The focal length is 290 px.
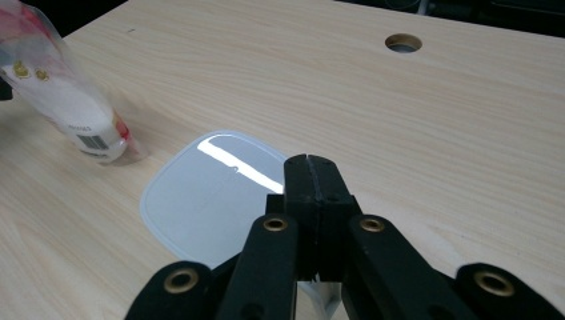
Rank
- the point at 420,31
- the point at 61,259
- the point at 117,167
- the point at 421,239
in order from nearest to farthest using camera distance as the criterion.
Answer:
1. the point at 421,239
2. the point at 61,259
3. the point at 117,167
4. the point at 420,31

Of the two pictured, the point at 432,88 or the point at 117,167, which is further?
the point at 432,88

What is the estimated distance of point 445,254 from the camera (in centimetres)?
23.0

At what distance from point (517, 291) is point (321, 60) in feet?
1.249

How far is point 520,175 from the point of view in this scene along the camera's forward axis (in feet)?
0.867

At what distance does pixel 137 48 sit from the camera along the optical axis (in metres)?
0.472

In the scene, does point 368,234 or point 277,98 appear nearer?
point 368,234

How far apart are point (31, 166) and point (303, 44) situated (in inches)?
14.98

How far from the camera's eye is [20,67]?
0.220m

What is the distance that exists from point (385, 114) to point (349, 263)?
28.1 cm

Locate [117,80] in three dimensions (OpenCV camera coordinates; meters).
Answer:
(-0.241, -0.116, 0.423)

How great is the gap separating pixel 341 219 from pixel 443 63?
1.232 feet

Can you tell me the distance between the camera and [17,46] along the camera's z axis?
0.690 ft

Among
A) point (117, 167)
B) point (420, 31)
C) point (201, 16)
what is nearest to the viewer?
point (117, 167)

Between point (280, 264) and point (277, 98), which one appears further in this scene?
point (277, 98)

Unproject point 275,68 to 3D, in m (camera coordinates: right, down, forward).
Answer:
(-0.010, -0.125, 0.398)

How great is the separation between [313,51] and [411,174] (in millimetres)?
230

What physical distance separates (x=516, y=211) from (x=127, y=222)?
13.80 inches

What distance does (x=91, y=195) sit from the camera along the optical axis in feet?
0.988

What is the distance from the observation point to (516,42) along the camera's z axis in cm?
38.0

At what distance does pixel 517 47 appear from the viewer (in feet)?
1.226

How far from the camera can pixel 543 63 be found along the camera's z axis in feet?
1.151

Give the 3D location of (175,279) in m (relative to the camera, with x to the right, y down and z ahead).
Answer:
(-0.022, 0.024, 0.058)
